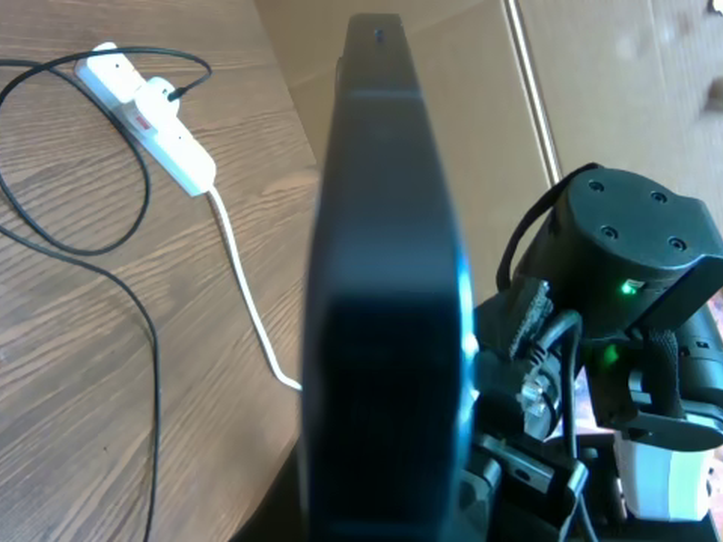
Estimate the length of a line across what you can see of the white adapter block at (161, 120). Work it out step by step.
True span ~ 19.3 cm
Endpoints: (100, 56), (215, 176)
Span in pixels = sqrt((215 - 100)**2 + (176 - 56)**2) = 166 px
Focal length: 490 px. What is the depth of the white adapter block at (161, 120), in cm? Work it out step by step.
Distance from the camera = focal length * true span / span in pixels = 490 * 19.3 / 166 = 57.0 cm
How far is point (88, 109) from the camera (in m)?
0.542
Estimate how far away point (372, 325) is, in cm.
4.7
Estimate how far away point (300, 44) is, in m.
0.961
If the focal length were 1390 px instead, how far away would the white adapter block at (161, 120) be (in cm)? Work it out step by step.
Distance from the camera = focal length * true span / span in pixels = 1390 * 19.3 / 166 = 161.6 cm
